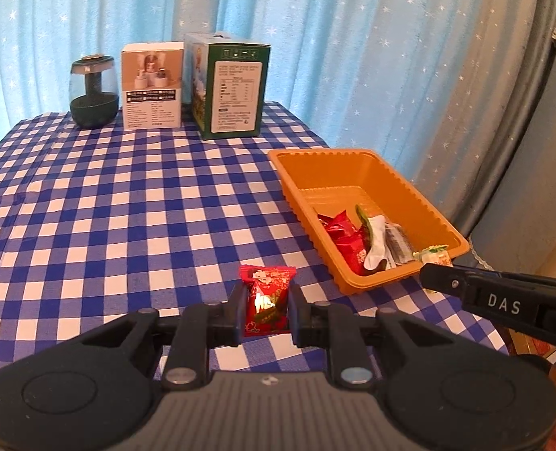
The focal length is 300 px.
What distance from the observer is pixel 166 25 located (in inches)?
28.76

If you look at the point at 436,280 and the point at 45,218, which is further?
the point at 45,218

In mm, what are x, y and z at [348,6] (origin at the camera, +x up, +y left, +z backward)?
(659, -220, -710)

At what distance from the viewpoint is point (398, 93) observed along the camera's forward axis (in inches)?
34.82

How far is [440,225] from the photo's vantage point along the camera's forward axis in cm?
39.6

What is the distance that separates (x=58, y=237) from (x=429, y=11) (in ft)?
3.73

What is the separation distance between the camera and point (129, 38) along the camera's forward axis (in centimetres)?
70.1

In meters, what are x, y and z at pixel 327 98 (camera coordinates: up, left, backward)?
(0.416, -0.166, -0.916)

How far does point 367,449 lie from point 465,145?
1308 millimetres

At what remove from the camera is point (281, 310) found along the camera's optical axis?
0.14m

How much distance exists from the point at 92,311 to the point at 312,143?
548 millimetres

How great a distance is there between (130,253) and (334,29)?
2.776ft

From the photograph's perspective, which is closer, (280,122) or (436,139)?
(280,122)

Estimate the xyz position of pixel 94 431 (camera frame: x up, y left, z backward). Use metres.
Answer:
(-0.039, 0.033, -0.038)

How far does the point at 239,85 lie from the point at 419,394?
1.941 ft

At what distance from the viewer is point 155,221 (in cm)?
39.4

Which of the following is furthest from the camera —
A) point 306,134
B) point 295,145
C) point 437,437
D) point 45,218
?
point 306,134

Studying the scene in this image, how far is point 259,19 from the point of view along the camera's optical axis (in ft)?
2.28

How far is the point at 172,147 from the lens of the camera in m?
0.55

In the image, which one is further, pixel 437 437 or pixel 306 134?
pixel 306 134

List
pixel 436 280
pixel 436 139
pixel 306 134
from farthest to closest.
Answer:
1. pixel 436 139
2. pixel 306 134
3. pixel 436 280

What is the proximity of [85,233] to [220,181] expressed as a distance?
0.773 feet

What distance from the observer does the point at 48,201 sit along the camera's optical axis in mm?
376
